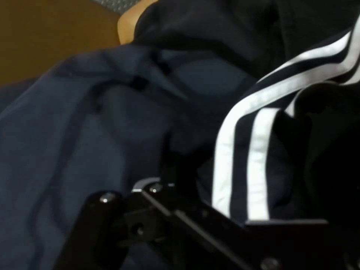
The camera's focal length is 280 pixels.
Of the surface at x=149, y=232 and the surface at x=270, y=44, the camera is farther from the surface at x=270, y=44.
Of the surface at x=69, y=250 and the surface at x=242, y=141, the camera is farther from the surface at x=242, y=141.
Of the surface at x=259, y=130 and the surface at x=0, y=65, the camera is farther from the surface at x=0, y=65.
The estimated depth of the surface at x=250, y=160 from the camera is 14.3 cm.
